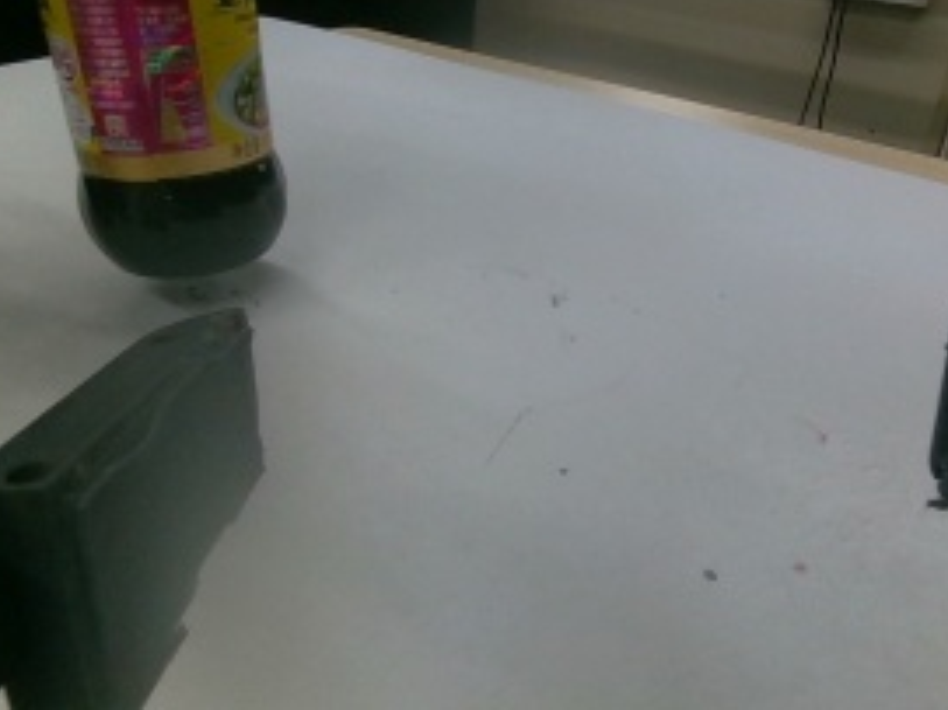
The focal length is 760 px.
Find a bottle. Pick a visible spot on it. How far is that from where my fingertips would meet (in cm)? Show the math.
Where the fingertips would meet: pixel (586, 334), depth ≈ 11.2 cm
Bottle: pixel (155, 43), depth ≈ 22.2 cm
Forward = object depth - fingertip depth = 22.2 - 11.2 = 11.0 cm
Right of the fingertips ≈ -11.8 cm
Down from the fingertips ≈ -7.9 cm
Total distance = sqrt(forward^2 + right^2 + down^2) = sqrt(11.0^2 + (-11.8)^2 + (-7.9)^2) = 18.0 cm
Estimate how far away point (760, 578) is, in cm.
17.7
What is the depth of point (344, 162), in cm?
38.6
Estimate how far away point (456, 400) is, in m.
0.23
